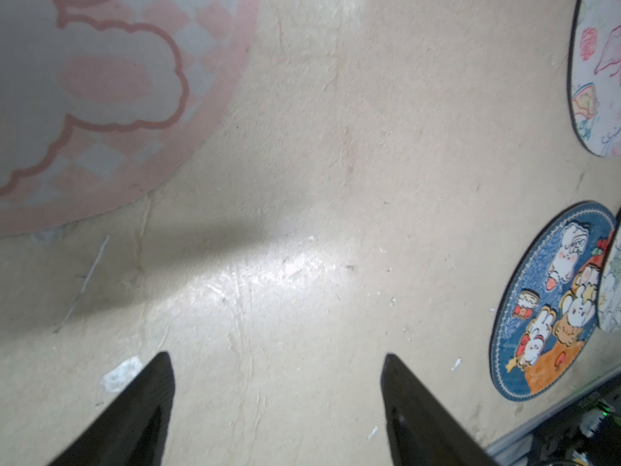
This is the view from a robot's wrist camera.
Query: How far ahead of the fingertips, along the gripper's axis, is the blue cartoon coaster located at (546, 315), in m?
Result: 0.12
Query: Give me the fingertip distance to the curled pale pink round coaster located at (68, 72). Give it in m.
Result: 0.11
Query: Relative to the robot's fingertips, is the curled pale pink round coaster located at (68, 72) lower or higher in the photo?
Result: higher
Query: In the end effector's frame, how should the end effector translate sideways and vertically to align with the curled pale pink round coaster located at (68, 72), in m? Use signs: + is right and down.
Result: -0.07, -0.08
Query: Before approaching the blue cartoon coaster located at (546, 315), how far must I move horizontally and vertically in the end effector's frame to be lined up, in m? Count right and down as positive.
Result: +0.22, +0.10
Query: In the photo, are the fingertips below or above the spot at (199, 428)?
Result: above
